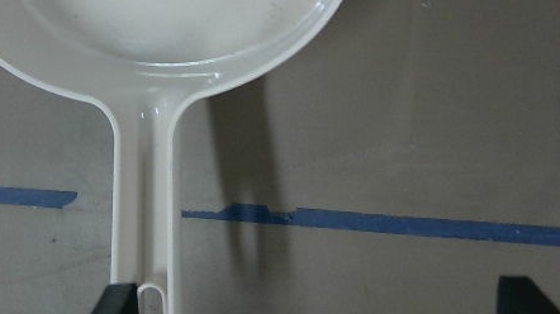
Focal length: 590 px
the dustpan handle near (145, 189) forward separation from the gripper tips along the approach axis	10.1 centimeters
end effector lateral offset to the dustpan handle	Left 6.7 centimeters
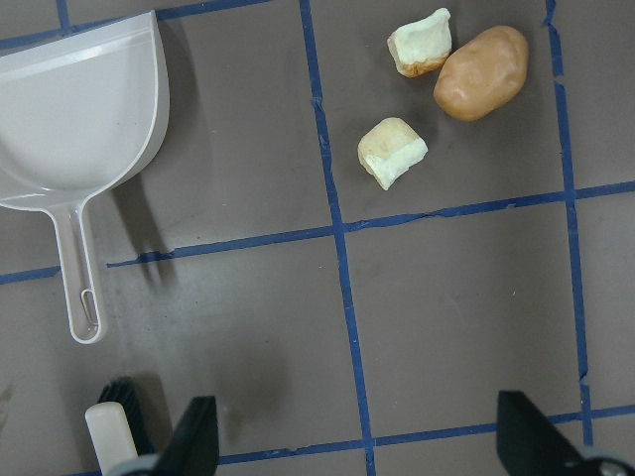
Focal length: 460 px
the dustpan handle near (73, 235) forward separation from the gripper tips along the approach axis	26.4 centimeters
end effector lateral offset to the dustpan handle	Left 23.7 centimeters
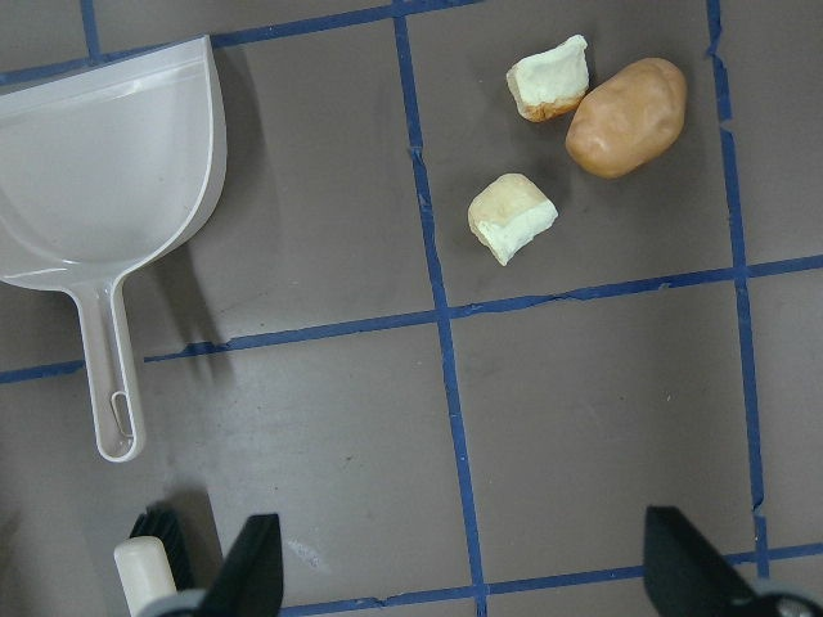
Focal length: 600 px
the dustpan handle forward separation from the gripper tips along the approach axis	26.4 centimeters
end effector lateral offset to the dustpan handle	Left 23.0 centimeters
